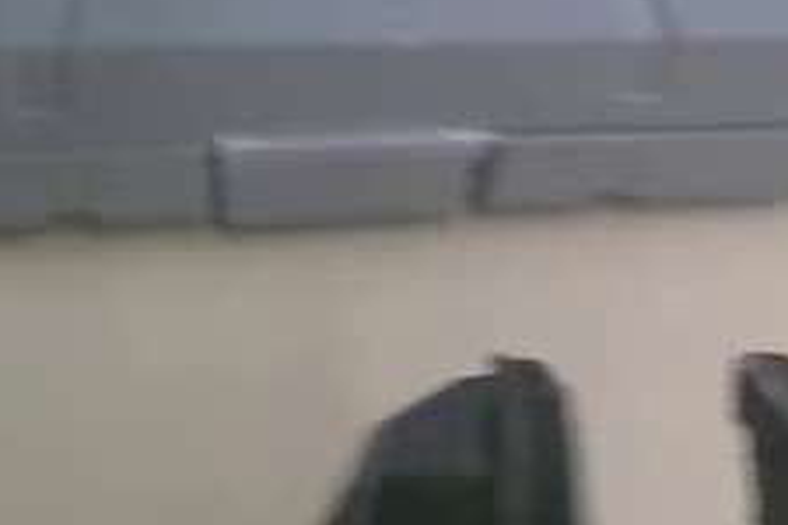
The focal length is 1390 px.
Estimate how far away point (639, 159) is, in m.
0.197
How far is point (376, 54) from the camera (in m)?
0.175
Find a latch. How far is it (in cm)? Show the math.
Pixel: (355, 173)
Edge pixels: (215, 184), (478, 175)
Apparent size = √((478 − 215)² + (184 − 175)²) = 263 px
Physical size ≈ 3.6 cm
Depth = focal length × physical size ÷ apparent size = 1390 × 3.6 ÷ 263 = 19.0 cm
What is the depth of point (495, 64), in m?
0.180
